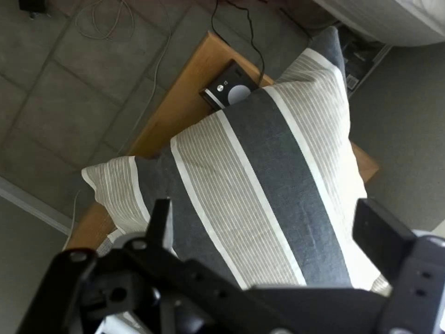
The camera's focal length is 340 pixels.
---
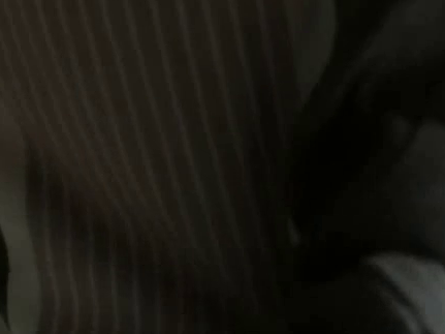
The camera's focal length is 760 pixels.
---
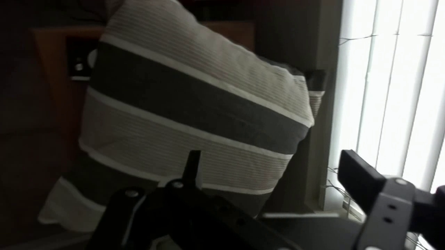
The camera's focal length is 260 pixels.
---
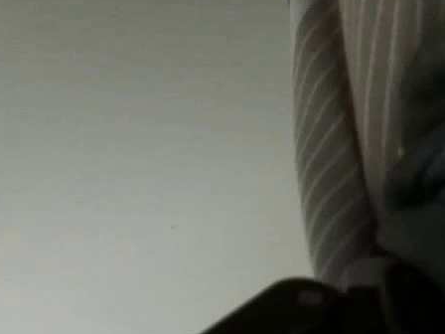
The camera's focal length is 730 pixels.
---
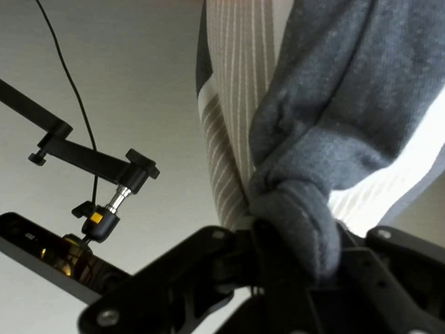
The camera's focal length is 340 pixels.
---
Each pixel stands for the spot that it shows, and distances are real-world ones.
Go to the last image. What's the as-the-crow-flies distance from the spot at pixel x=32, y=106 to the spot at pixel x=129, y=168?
roughly 9.4 in
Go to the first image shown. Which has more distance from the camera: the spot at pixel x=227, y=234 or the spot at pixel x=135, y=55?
That's the spot at pixel x=135, y=55.
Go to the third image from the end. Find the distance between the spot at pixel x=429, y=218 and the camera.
It's 4.4 in away.
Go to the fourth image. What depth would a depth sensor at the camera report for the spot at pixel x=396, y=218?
Close to 5.1 in.
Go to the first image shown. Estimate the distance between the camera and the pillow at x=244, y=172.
That's 18.4 in.
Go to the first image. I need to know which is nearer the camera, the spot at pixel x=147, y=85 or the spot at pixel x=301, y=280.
The spot at pixel x=301, y=280, it seems.
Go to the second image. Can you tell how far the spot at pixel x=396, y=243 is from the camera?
It's 4.4 in away.
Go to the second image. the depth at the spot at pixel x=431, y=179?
It's 4.5 in away.
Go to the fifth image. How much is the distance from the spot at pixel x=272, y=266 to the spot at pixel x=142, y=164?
About 11.1 in apart.
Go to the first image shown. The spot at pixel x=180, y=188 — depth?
18.8 in.
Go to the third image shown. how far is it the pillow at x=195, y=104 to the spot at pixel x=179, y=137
Just about 2.1 in.
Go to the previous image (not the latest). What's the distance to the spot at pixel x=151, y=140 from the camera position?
Maybe 32.1 in.
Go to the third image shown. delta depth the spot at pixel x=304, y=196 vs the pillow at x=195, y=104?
11.4 in more distance.
